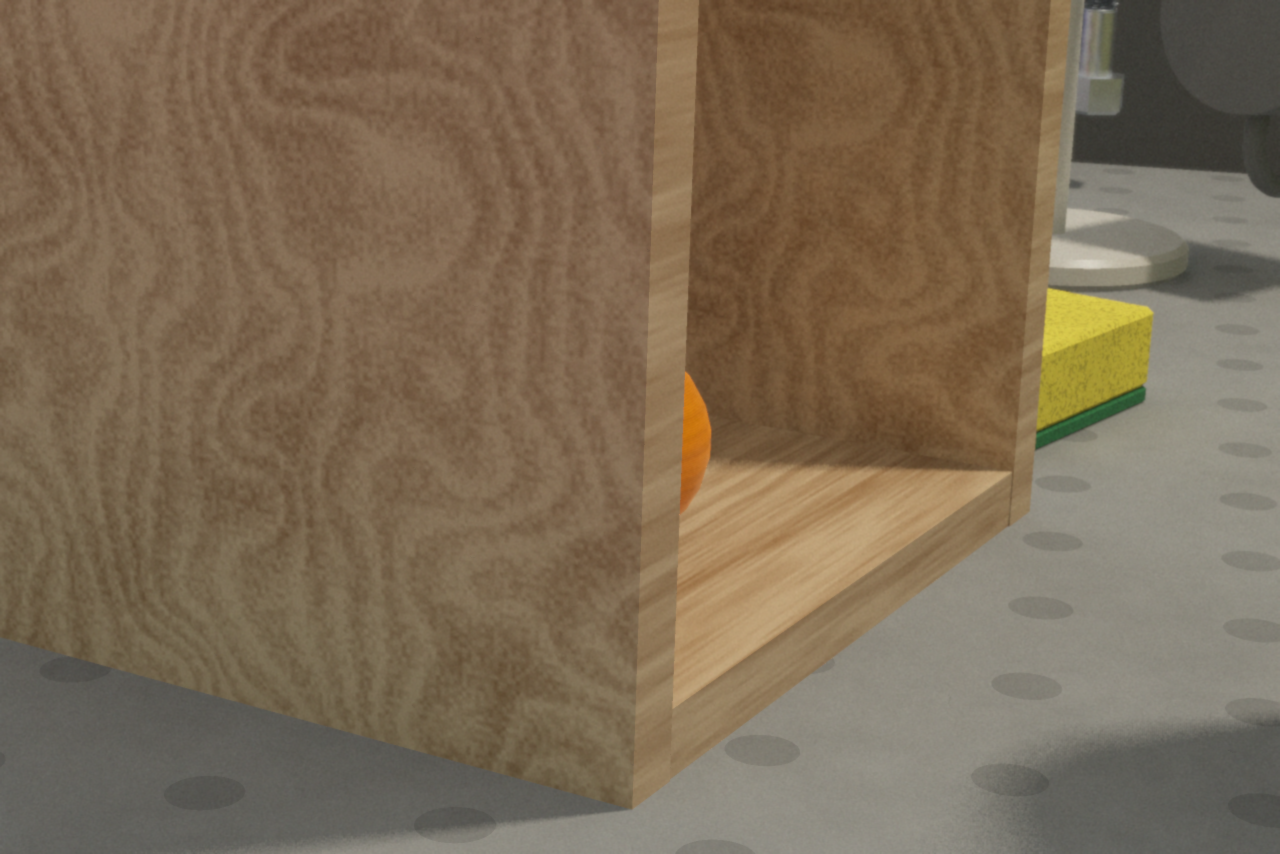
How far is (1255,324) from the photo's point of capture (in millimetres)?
1015

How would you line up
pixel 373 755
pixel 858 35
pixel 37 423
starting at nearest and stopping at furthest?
pixel 373 755
pixel 37 423
pixel 858 35

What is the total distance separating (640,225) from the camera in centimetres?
51.3

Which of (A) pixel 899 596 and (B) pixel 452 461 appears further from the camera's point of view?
(A) pixel 899 596

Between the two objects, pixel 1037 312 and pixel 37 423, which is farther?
pixel 1037 312

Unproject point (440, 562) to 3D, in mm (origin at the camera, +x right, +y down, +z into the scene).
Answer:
(-46, 31, 560)

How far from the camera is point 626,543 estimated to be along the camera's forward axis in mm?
534

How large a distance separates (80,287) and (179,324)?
0.031 m

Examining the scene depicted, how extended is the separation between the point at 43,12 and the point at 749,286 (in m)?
0.270

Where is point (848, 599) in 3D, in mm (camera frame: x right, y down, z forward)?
(56, 46, 645)

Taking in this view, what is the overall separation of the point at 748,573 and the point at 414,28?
0.631 feet

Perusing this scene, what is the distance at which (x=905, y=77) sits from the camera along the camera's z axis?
733 millimetres

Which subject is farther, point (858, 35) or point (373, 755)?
point (858, 35)

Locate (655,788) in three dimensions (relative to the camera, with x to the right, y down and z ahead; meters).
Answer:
(0.004, 0.083, 0.559)

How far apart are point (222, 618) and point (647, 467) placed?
0.431 ft

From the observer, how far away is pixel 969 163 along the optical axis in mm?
729

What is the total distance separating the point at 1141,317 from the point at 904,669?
0.284m

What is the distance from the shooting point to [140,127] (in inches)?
22.58

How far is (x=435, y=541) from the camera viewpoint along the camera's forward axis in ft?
1.836

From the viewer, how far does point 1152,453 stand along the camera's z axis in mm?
831

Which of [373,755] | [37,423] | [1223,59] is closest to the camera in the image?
[373,755]

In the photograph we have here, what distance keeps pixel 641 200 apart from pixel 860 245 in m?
0.252

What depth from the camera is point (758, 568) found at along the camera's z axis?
2.148 ft
